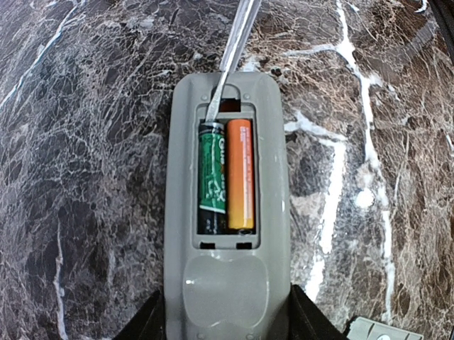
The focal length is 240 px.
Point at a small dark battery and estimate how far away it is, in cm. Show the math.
Pixel: (211, 139)
Edge pixels: (211, 122), (211, 234)
Size in the image = 234 - 122 = 112 px
Physical size ≈ 4.3 cm
Distance from the camera = focal length × physical size / size in the image = 240 × 4.3 / 112 = 9.2 cm
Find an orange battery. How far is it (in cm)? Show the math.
Pixel: (240, 183)
Edge pixels: (239, 119), (241, 229)
Size in the image = √((241 - 239)² + (229 - 119)²) = 110 px
Physical size ≈ 4.3 cm
Distance from the camera = focal length × physical size / size in the image = 240 × 4.3 / 110 = 9.4 cm
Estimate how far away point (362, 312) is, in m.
0.090
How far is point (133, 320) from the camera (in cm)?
6.6
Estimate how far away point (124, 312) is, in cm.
9.5
